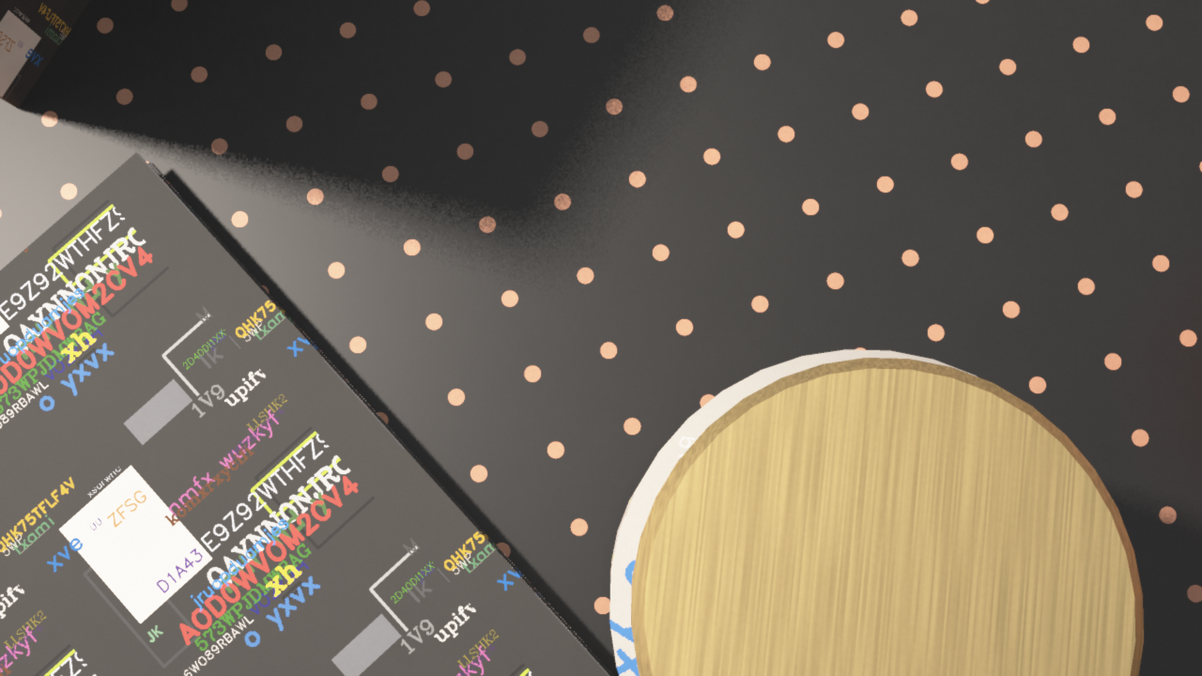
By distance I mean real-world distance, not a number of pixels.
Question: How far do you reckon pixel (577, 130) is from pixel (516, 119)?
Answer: 15mm

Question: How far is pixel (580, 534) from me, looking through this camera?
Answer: 352mm

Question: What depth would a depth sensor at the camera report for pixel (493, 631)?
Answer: 338mm

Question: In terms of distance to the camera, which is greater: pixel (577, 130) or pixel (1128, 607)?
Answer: pixel (577, 130)

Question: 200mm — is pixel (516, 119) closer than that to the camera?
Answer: nope

